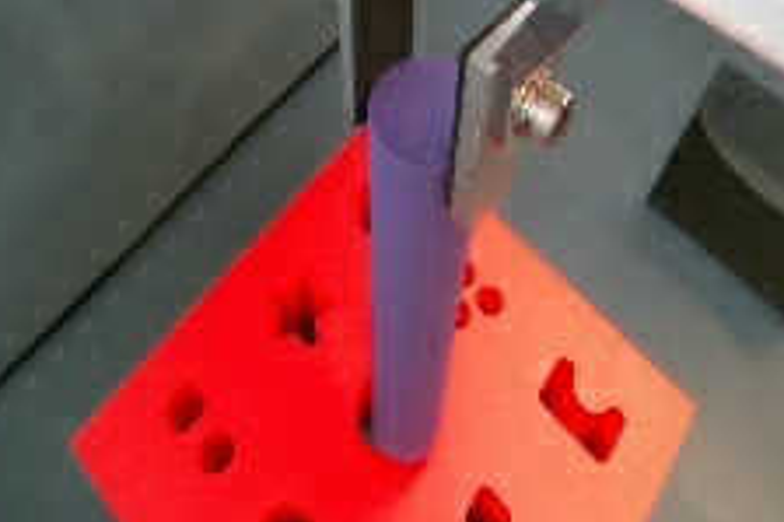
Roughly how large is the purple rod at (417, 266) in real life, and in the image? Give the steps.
Real size ≈ 15.3 cm
Edge pixels: (415, 61), (419, 457)
Size in the image = √((419 − 415)² + (457 − 61)²) = 396 px
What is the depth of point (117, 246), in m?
0.36
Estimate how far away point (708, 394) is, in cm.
34.8
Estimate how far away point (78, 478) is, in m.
0.31
